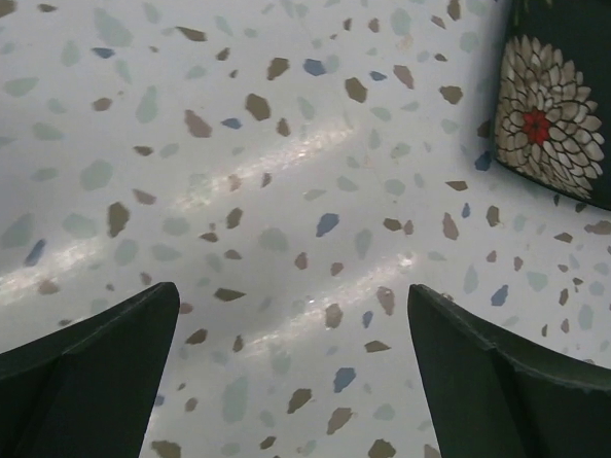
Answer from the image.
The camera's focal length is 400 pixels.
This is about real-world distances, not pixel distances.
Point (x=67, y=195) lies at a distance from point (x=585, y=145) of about 37.6 cm.
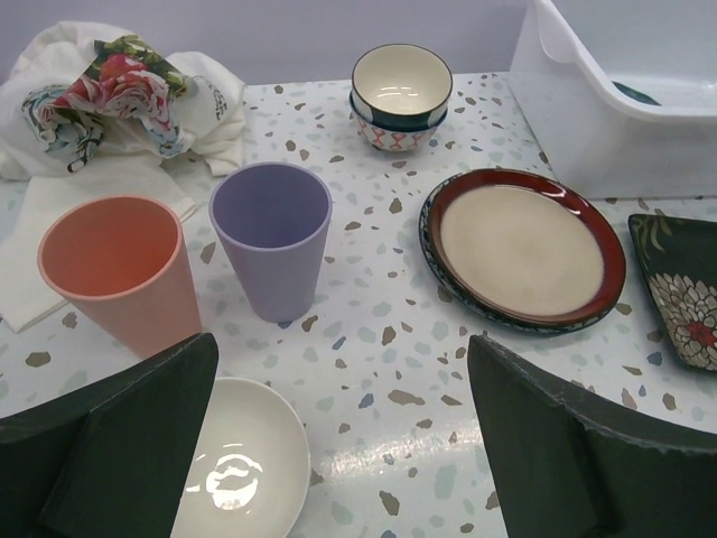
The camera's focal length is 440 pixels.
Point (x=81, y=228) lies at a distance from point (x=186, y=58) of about 28.8 cm.
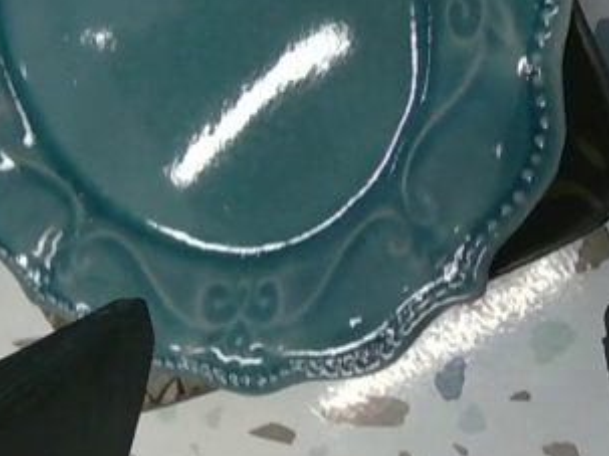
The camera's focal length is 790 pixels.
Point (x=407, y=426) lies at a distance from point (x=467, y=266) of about 8.9 cm.
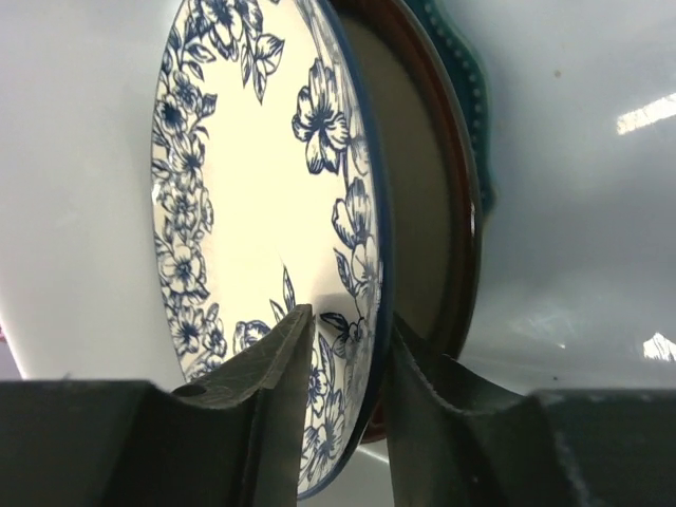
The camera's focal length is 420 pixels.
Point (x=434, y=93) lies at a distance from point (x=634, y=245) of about 7.8 cm.
